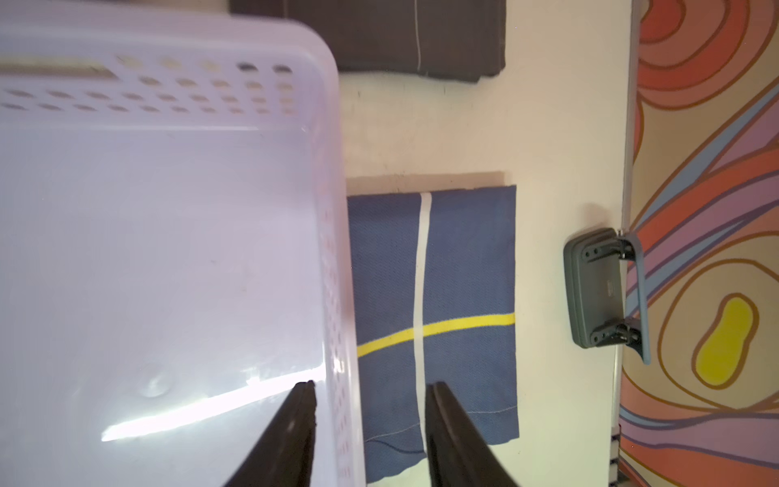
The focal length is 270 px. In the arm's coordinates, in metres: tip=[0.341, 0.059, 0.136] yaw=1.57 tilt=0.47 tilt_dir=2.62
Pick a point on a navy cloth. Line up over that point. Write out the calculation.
Navy cloth: at (463, 274)
Going straight down, the gripper lands at: (344, 305)
Error right in the picture ≈ 0.092 m
Error up in the picture ≈ 0.021 m
Picture right, in the arm's axes = (cos(yaw), sin(yaw)) = (cos(1.57), sin(1.57)) = (0.001, 1.000)
Picture up, in the arm's axes = (-sin(yaw), cos(yaw)) = (-1.000, 0.001)
Move = error right × picture right + error up × picture up = 0.092 × (0.001, 1.000) + 0.021 × (-1.000, 0.001) = (-0.021, 0.092) m
New position = tip + move = (0.341, 0.059) + (-0.021, 0.092) = (0.320, 0.151) m
Distance to move = √((-0.021)² + 0.092²) = 0.094 m
Lined up already (within 0.02 m)? 0.094 ≥ 0.02, so no
